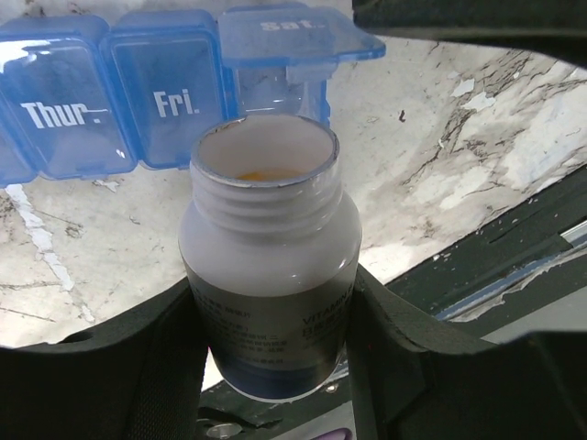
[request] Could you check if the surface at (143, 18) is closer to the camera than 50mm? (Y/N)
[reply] N
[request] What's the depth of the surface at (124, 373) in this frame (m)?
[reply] about 0.065m
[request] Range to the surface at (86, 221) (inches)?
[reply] about 5.7in
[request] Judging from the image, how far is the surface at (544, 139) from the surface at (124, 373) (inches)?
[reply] about 7.1in
